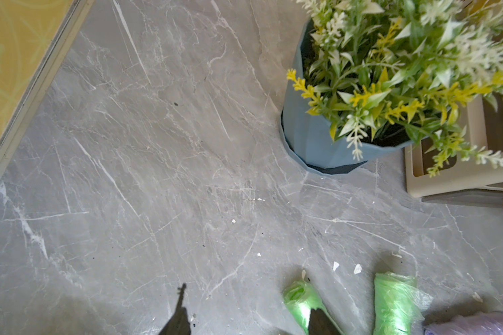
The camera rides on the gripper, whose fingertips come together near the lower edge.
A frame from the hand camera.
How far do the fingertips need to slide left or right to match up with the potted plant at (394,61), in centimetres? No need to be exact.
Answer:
About 9 centimetres to the right.
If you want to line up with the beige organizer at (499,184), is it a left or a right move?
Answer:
For the beige organizer at (499,184), it's right.
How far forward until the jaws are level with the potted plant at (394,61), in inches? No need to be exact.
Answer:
4 inches in the pointing direction.
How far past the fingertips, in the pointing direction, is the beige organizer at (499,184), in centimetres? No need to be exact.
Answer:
14 centimetres along the approach axis.
